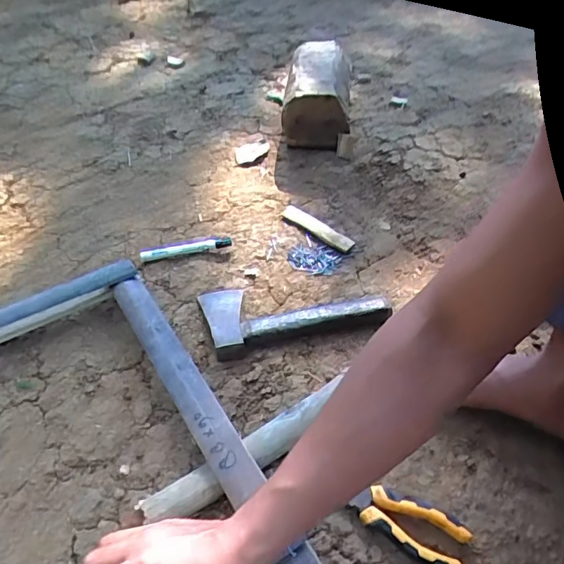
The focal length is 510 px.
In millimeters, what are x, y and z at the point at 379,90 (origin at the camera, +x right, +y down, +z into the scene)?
(243, -477, 1260)

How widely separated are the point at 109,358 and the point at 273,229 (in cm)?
34.5

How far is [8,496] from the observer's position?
1.827 feet

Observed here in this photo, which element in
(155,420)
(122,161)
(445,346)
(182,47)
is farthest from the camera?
(182,47)

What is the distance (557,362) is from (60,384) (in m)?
0.59

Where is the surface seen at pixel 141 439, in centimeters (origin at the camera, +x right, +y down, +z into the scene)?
(-16.6, 18.6, 59.8)

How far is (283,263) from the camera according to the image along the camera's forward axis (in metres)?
0.81

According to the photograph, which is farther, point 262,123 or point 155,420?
point 262,123

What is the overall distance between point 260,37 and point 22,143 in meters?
0.71

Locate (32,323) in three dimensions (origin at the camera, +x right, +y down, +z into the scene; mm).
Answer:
(-334, 55, 679)

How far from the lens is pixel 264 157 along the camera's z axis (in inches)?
40.23

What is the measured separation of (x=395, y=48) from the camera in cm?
146.5

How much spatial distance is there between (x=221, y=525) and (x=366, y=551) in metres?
0.17

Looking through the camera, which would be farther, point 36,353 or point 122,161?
point 122,161

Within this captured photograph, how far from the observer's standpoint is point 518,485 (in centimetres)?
55.8

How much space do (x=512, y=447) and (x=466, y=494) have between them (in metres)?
0.09

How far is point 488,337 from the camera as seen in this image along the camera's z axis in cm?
37.5

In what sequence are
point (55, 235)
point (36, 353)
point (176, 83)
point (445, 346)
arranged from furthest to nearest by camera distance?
point (176, 83) → point (55, 235) → point (36, 353) → point (445, 346)

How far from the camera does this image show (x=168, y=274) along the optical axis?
0.78 meters

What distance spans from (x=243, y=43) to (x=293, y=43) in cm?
14.4

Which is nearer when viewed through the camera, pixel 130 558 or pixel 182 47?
pixel 130 558

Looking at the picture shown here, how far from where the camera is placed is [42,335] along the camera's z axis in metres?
0.70

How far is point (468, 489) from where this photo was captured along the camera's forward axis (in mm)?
552
